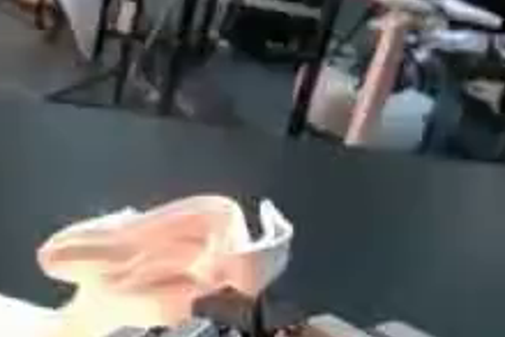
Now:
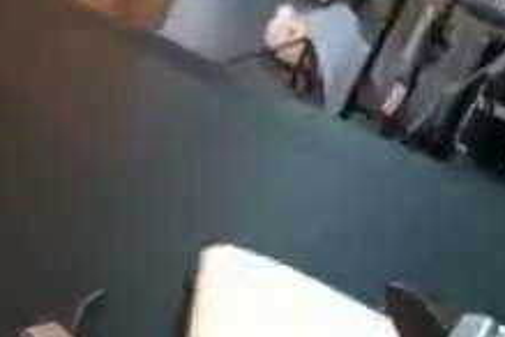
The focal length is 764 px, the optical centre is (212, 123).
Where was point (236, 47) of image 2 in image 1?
out of view
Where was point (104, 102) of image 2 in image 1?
out of view
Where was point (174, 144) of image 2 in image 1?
out of view
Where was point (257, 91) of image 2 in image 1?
out of view
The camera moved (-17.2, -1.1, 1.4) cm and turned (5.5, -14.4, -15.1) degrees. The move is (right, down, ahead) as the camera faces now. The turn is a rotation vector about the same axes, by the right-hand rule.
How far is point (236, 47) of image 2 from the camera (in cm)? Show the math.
In image 1: out of view, so can't triangulate
Estimated depth ≈ 409.0 cm
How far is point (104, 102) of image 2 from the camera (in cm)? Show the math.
In image 1: out of view, so can't triangulate
Estimated depth ≈ 44.5 cm
